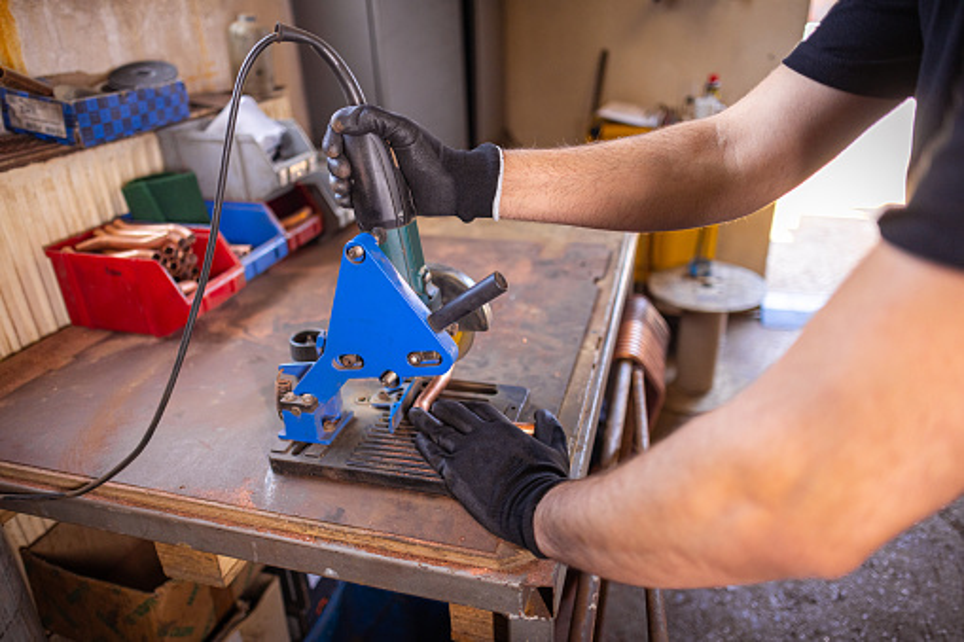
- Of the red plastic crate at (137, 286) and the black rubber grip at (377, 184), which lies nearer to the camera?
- The black rubber grip, I think.
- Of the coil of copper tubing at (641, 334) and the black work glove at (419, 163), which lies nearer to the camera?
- The black work glove, I think.
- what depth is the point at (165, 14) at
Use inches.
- The camera is 61.1 inches from the point at (165, 14).
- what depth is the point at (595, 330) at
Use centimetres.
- Approximately 133.0 centimetres.
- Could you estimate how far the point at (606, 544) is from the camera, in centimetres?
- Maybe 81.3 centimetres.
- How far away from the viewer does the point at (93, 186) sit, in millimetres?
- It's roughly 1405 millimetres from the lens.
